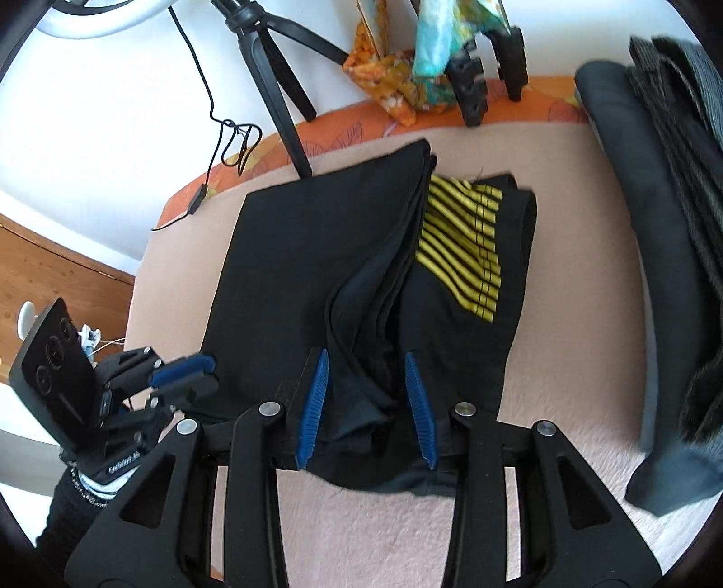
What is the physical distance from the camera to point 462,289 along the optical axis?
0.140 meters

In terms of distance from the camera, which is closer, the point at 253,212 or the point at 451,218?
the point at 451,218

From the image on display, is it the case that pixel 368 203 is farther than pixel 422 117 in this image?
No

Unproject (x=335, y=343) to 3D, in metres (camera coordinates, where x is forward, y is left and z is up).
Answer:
(0.149, 0.015, -0.031)

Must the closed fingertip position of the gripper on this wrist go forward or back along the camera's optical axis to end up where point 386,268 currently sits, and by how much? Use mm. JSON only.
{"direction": "forward", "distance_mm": 24}

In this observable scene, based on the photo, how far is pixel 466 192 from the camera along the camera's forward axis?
5.50 inches

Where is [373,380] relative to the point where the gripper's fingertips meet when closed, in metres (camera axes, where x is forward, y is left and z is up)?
(0.012, -0.005, -0.013)

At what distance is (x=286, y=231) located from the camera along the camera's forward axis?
0.777 ft

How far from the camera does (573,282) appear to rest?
0.131 metres

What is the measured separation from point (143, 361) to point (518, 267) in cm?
26.7

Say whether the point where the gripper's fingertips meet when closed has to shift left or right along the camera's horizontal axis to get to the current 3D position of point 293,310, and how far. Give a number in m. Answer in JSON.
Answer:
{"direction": "left", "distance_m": 0.053}

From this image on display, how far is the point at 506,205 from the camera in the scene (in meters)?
0.119

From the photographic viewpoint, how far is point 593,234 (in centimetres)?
13.0

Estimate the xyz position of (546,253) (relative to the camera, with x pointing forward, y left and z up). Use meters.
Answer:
(0.144, -0.114, 0.020)

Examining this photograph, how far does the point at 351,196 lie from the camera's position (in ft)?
0.684

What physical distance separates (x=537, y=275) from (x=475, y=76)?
0.462 feet

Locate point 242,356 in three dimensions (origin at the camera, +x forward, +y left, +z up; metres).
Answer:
(0.214, 0.101, -0.060)

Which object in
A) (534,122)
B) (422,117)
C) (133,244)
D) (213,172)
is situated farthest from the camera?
(133,244)

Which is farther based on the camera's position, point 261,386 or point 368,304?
point 261,386

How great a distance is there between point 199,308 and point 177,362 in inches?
6.22

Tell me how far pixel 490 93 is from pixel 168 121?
0.449 metres

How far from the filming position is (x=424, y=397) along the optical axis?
0.082 meters

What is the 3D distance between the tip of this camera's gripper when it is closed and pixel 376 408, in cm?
2.8

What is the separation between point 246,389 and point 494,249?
0.658 feet

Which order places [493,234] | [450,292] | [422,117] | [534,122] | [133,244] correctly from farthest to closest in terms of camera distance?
[133,244]
[422,117]
[534,122]
[450,292]
[493,234]

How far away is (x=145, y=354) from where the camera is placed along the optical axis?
0.170 meters

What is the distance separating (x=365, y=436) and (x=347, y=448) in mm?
16
